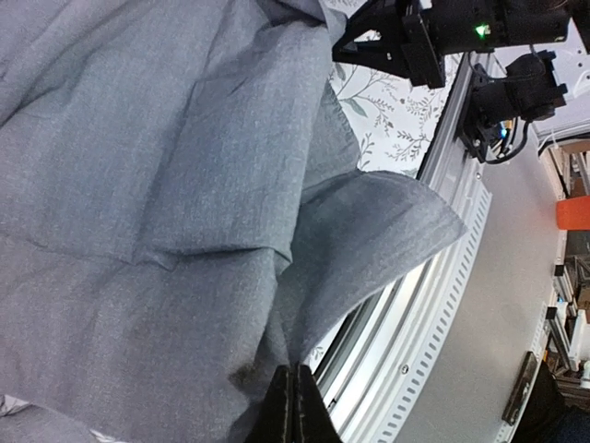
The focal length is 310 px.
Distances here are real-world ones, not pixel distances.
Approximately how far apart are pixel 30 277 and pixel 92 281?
43 mm

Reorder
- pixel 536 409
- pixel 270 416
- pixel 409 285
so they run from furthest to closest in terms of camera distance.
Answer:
pixel 536 409 > pixel 409 285 > pixel 270 416

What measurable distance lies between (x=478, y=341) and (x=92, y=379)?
0.44 metres

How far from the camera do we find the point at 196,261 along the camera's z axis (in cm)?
16.7

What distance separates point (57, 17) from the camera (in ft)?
0.51

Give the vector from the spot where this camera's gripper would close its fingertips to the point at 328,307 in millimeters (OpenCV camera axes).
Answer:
(15, -13, 38)

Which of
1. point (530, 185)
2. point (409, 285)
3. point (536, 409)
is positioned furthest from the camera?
point (536, 409)

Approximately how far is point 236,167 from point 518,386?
0.62 meters

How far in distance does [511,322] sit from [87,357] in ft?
1.85

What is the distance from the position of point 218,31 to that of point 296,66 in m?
0.10

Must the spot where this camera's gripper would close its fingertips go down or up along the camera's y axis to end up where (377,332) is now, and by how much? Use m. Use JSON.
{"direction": "down", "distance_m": 0.058}

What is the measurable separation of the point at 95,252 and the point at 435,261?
326 mm

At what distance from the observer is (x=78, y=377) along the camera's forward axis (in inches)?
5.15

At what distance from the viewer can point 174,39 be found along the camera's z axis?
212 millimetres

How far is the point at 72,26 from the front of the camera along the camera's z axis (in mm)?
166

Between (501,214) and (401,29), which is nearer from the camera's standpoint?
(401,29)

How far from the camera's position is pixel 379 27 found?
198 mm

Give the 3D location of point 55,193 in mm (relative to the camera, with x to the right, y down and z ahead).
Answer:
(-154, -16, 165)

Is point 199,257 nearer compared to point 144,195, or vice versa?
point 199,257

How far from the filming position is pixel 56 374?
0.13 meters

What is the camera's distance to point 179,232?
0.17 meters

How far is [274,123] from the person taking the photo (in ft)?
0.57

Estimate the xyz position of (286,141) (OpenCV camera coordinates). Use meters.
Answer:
(-0.003, -0.042, 0.171)

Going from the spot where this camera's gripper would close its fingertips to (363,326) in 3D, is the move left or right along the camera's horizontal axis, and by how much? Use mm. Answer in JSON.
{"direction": "right", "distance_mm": 66}

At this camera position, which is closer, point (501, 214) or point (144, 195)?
point (144, 195)

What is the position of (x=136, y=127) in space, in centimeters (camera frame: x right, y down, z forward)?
(-10.9, -6.3, 19.6)

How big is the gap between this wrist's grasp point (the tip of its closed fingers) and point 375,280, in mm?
59
